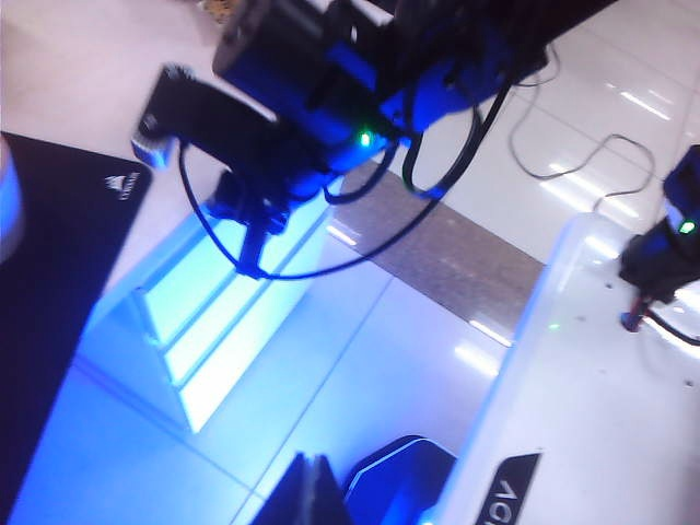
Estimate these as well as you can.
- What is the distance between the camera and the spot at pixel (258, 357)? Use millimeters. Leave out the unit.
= 1130
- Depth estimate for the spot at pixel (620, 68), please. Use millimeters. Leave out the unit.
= 1990
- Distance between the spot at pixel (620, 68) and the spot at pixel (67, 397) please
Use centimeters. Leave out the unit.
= 217.5
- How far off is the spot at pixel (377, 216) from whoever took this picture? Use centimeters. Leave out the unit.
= 139.7
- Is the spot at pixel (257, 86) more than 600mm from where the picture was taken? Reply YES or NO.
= NO
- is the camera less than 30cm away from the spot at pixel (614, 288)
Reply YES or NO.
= NO
